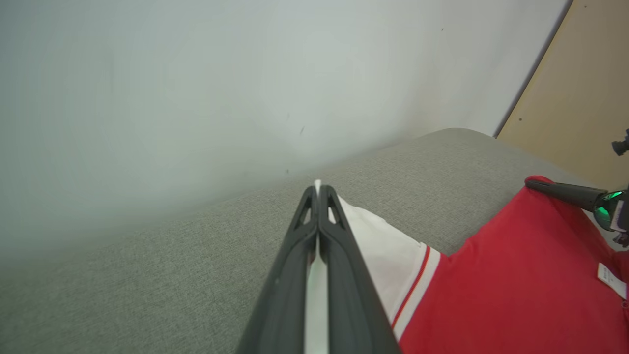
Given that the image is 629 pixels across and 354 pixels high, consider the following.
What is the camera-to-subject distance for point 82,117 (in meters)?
0.26

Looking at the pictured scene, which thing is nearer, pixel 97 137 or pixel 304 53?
pixel 97 137

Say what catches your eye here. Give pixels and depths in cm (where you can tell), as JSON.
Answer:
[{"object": "pale wall", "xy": [196, 98], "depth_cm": 33.2}, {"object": "tan panel", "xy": [580, 84]}]

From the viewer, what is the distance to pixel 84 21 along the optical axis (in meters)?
0.23

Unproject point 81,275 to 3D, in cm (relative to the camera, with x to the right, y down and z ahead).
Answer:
(-17.7, 8.1, 17.7)

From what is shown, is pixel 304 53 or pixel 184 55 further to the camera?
pixel 304 53

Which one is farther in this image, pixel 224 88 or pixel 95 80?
pixel 224 88

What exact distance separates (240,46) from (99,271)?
12.01 inches

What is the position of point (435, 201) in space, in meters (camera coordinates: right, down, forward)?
(0.163, 0.042, 0.315)

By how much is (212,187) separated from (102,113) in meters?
0.19

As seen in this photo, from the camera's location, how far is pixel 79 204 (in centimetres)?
29.7

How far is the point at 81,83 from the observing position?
247 mm

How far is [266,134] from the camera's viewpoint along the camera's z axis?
1.424 feet

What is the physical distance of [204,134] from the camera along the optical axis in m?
0.36

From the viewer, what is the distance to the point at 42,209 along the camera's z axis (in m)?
0.27

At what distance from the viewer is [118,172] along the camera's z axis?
0.31 m

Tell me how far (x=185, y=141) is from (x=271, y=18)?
8.60 inches

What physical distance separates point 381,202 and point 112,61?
0.35m
